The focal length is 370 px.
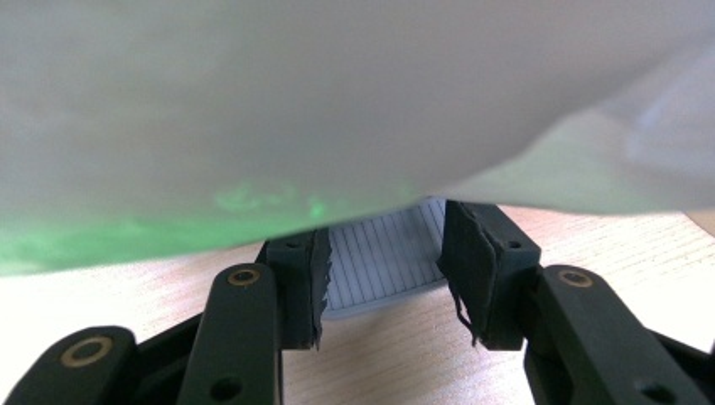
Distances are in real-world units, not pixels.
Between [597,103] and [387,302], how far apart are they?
0.324 feet

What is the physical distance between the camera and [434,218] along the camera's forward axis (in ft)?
0.387

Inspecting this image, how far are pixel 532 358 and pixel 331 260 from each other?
0.190ft

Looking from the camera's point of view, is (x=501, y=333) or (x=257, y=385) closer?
(x=257, y=385)

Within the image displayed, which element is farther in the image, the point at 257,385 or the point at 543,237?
the point at 543,237

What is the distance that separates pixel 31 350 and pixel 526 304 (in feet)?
0.478

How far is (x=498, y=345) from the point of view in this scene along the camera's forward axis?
0.262 ft

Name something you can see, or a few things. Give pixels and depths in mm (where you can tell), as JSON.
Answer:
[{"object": "grey ribbed pedal", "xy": [383, 260], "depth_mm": 108}, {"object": "bag", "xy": [338, 102]}]

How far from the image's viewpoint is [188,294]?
0.347 ft

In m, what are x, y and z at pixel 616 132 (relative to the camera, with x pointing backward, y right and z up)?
(-0.126, 0.089, 0.024)

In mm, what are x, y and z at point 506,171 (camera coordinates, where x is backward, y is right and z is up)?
(-123, 50, 11)

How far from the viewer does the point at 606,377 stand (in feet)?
0.157

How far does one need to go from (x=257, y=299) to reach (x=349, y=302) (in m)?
0.042

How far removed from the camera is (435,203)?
12.2 centimetres

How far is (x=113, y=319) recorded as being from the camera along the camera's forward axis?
0.117 m

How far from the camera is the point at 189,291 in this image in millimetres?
106

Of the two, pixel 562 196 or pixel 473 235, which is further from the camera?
pixel 562 196

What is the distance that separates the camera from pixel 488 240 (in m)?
0.077
